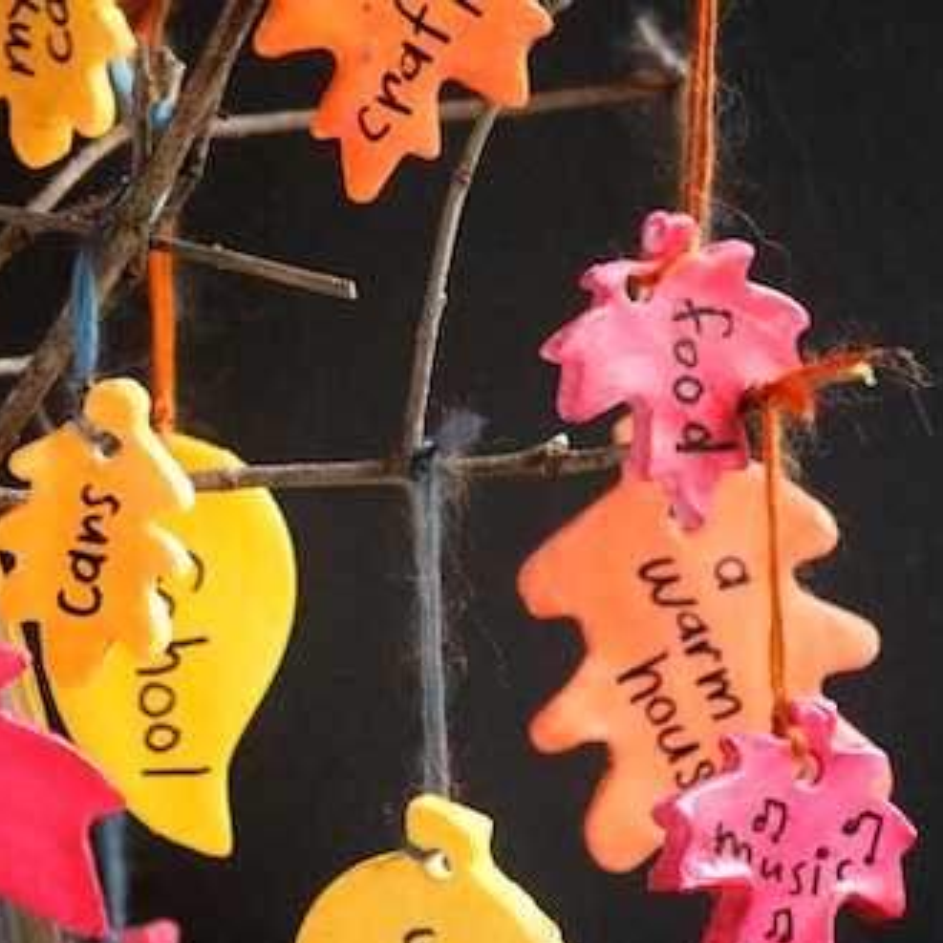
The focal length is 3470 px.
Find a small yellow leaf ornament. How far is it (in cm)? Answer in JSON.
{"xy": [196, 666], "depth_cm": 62.6}
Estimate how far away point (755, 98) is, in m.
0.790
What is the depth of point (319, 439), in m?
0.817
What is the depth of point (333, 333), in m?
0.811
